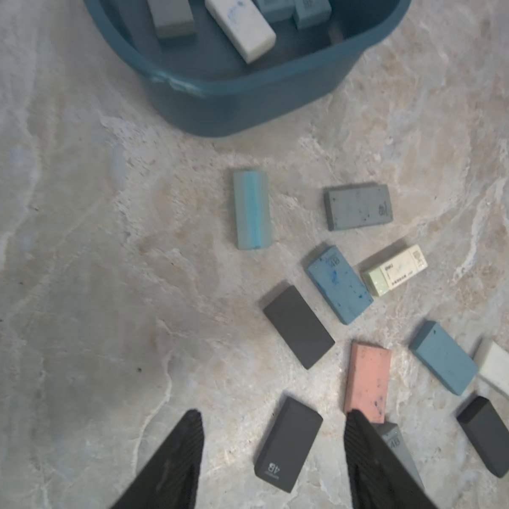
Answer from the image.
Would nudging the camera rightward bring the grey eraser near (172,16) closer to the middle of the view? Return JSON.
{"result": "no"}

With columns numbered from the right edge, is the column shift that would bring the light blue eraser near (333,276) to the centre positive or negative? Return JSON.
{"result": "positive"}

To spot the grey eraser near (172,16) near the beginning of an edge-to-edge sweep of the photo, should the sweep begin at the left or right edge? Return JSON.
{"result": "left"}

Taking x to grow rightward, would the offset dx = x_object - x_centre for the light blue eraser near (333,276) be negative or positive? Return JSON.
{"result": "positive"}

